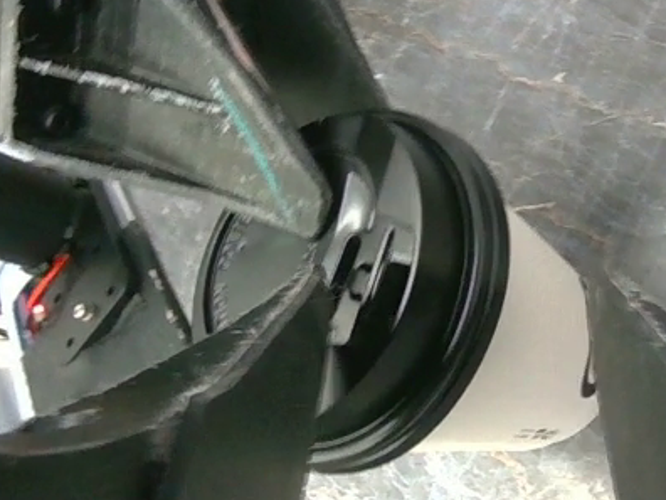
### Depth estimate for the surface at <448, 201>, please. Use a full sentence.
The estimated depth of the surface at <448, 201> from the camera is 6 in.

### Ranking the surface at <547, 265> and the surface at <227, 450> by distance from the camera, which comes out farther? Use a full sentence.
Between the surface at <547, 265> and the surface at <227, 450>, the one lying at greater depth is the surface at <547, 265>.

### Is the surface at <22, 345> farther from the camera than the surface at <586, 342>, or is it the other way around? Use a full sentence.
When the surface at <22, 345> and the surface at <586, 342> are compared by camera distance, the farther is the surface at <22, 345>.

